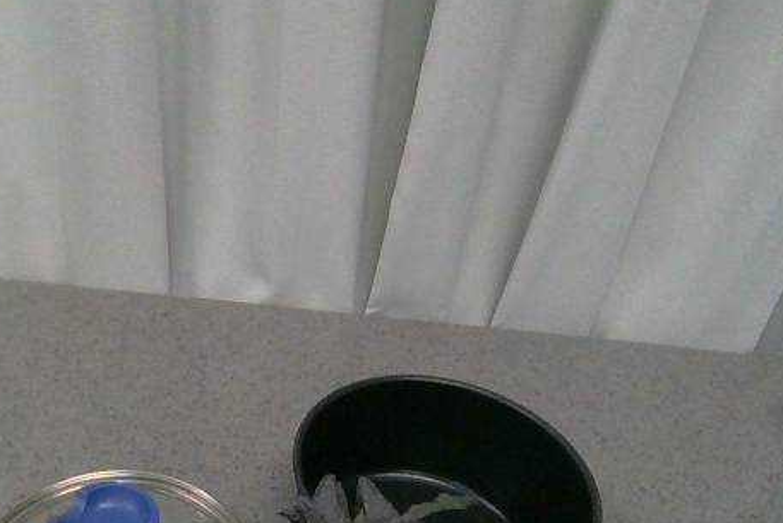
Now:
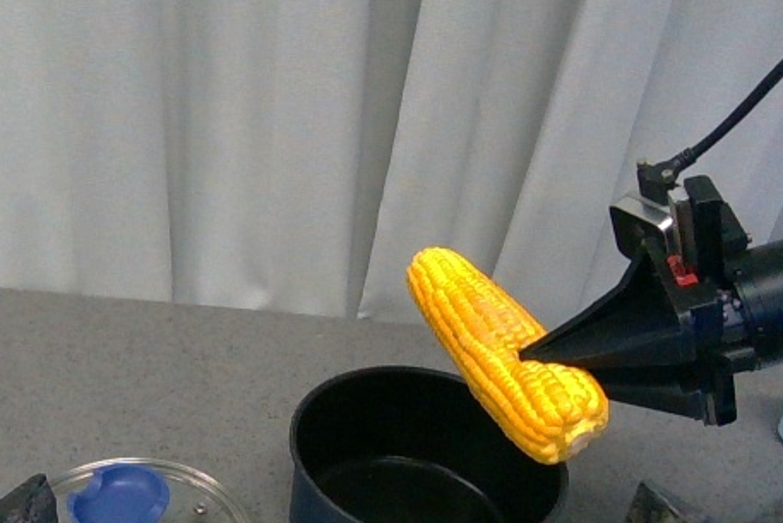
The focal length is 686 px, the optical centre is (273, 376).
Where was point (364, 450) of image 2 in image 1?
[372, 464]
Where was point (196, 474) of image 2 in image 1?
[190, 489]
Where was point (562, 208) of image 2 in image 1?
[589, 200]
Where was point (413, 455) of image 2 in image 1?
[426, 470]
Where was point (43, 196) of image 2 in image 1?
[31, 180]
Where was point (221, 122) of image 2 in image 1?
[222, 103]
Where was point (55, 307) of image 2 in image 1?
[44, 300]
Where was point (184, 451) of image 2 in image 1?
[178, 462]
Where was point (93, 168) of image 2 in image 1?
[84, 151]
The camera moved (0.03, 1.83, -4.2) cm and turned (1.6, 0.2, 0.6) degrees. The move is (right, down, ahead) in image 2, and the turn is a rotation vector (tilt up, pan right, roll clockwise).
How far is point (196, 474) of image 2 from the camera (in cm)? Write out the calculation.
Match in image 1: (190, 489)
Lens distortion: small
With the camera's turn undone = (190, 489) rotated by (-1.6, -0.2, -0.6) degrees = (188, 510)
Shift in y = 510 - 474 = 36 px
Pixels from centre = 510 - 376 = 134 px
Depth = (focal length × move down - pixels from centre × move ahead) / shift = (686 × 1.83 - 134 × (-4.2)) / 36 = (1255.38 - (-562.8)) / 36 = 1818.18 / 36 = 50.5 cm
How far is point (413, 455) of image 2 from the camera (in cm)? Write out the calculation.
Match in image 1: (426, 470)
Lens distortion: small
With the camera's turn undone = (426, 470) rotated by (-1.6, -0.2, -0.6) degrees = (425, 488)
Shift in y = 488 - 455 = 33 px
Pixels from centre = 488 - 376 = 112 px
Depth = (focal length × move down - pixels from centre × move ahead) / shift = (686 × 1.83 - 112 × (-4.2)) / 33 = (1255.38 - (-470.4)) / 33 = 1725.78 / 33 = 52.3 cm
